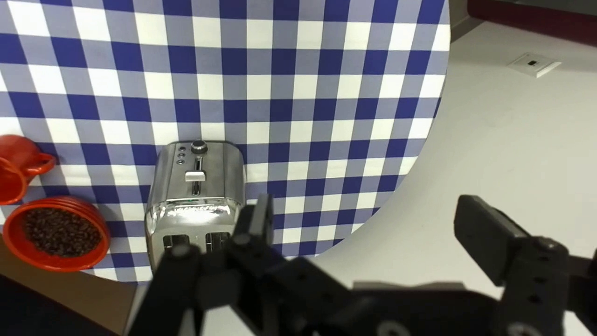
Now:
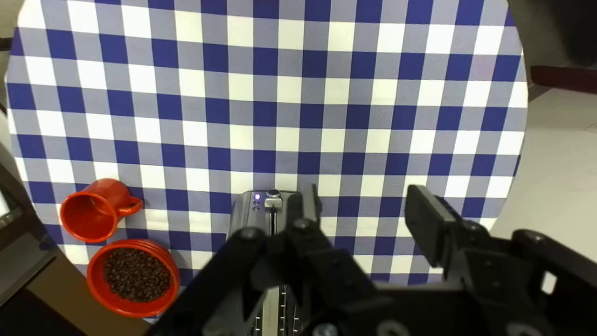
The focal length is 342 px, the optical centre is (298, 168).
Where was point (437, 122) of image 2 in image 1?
[363, 66]
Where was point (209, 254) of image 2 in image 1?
[139, 205]
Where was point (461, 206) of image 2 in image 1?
[386, 147]
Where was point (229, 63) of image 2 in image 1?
[134, 2]
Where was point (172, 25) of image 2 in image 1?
out of view
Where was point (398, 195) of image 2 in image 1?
[326, 139]
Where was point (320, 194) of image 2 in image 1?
[249, 142]
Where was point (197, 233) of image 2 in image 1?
[124, 186]
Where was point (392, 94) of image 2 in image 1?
[318, 37]
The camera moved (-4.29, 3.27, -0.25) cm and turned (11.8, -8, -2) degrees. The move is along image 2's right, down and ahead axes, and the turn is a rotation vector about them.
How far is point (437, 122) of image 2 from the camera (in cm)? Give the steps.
Match in image 1: (363, 66)
Lens distortion: small
With the camera's turn undone = (363, 66) rotated by (-11.8, 8, 2) degrees = (413, 140)
Disparity in x = 413 - 437 = -24 px
Pixels from centre = 413 - 298 = 115 px
Depth = (focal length × move right - pixels from centre × move ahead) / disparity = (342 × (-4.29) - 115 × (-0.25)) / (-24) = (-1467.18 - (-28.75)) / (-24) = -1438.43 / (-24) = 59.9 cm
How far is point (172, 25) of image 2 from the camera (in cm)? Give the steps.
Match in image 1: out of view, so can't triangulate
Depth by eye ≈ 53.9 cm
